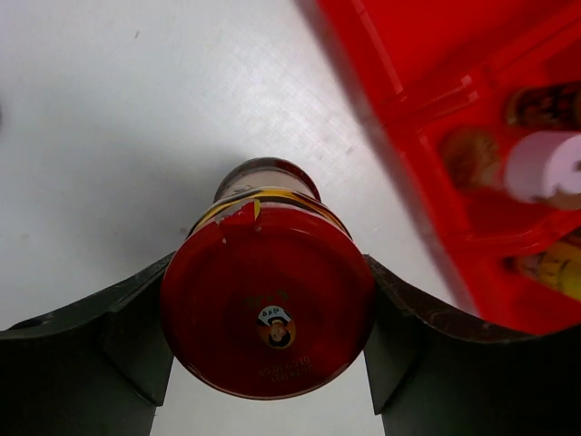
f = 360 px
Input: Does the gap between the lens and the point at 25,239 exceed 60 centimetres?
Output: no
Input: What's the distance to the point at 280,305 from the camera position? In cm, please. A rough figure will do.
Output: Somewhere near 10 centimetres.
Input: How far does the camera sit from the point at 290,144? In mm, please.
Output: Maybe 289 millimetres.
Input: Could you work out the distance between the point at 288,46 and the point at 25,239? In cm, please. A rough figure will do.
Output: They're about 25 centimetres apart.
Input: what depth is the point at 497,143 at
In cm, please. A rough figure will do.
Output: Roughly 26 centimetres.
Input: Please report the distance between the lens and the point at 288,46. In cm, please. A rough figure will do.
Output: Maybe 27 centimetres.
